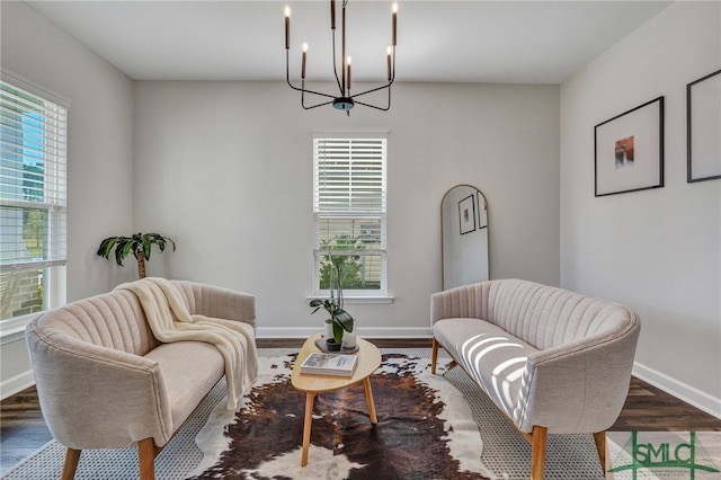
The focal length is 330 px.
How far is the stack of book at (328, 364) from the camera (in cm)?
182.1
